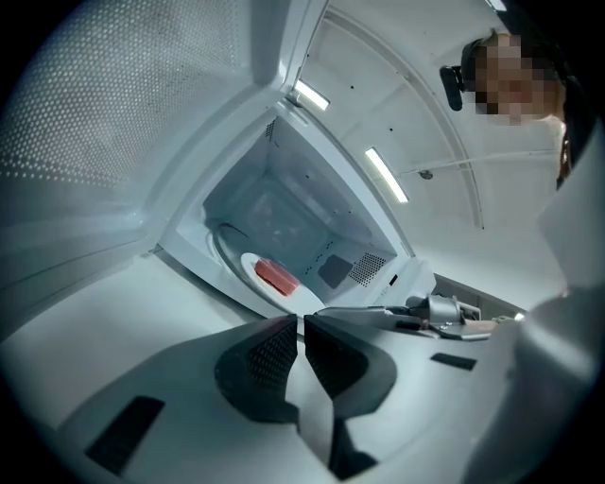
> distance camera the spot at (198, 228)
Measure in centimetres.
Roughly 17 centimetres from the viewpoint.
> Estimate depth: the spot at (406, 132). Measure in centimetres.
It's 186 centimetres away.
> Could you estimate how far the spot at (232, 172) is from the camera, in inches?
About 8 inches.
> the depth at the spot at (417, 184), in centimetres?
Close to 238 centimetres.
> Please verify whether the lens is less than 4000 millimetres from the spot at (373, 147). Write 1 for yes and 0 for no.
1
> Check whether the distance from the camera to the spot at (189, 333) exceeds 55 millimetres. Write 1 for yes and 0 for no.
1
